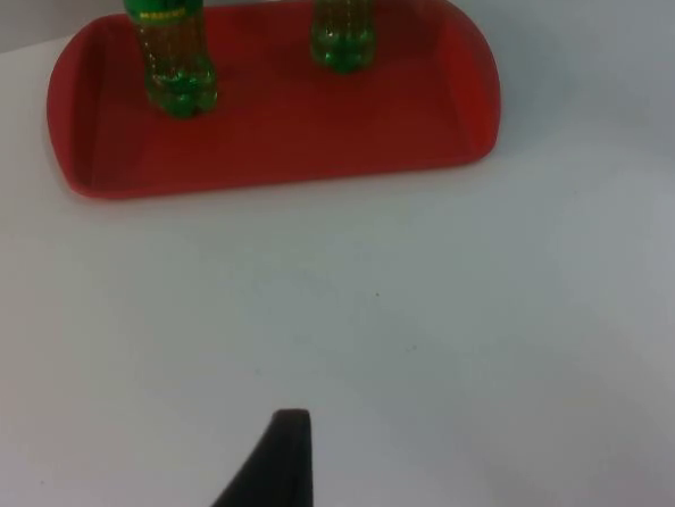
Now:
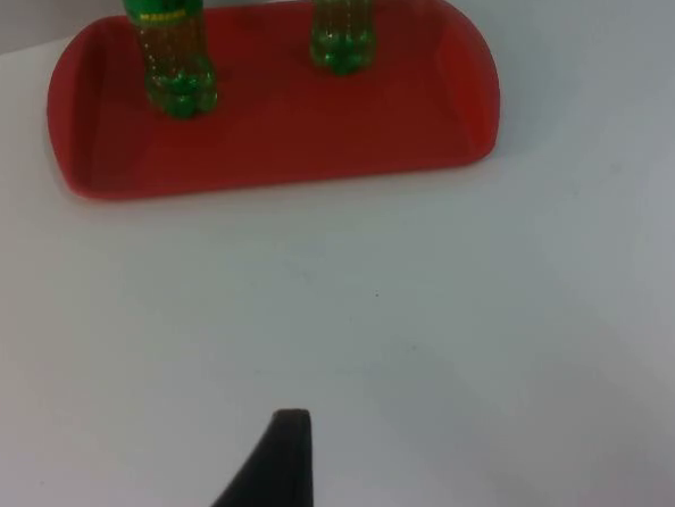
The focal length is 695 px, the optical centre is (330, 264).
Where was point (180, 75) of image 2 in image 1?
[180, 74]
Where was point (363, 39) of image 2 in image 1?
[363, 38]
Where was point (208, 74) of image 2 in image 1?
[208, 73]
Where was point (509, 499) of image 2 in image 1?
[511, 499]
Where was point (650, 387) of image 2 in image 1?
[652, 386]
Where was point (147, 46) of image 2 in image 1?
[147, 44]
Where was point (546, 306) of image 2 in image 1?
[547, 305]
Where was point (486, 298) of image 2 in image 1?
[488, 297]
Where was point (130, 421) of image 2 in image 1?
[130, 421]
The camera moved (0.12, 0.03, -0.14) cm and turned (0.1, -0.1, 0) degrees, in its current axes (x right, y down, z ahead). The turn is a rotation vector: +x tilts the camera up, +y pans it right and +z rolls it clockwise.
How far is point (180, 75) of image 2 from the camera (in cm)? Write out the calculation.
Same point in image 1: (180, 74)
Lens distortion: small
With the camera's turn undone = (180, 74) rotated by (-0.1, 0.1, 0) degrees = (181, 75)
Shift in x = 181 − 180 = 1 px, too small to triangulate
Depth ≈ 58.1 cm
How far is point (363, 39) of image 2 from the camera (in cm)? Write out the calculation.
Same point in image 1: (363, 38)
Lens distortion: small
With the camera's turn undone = (363, 38) rotated by (-0.1, 0.1, 0) degrees = (364, 39)
Shift in x = 364 − 363 = 1 px, too small to triangulate
Depth ≈ 63.5 cm
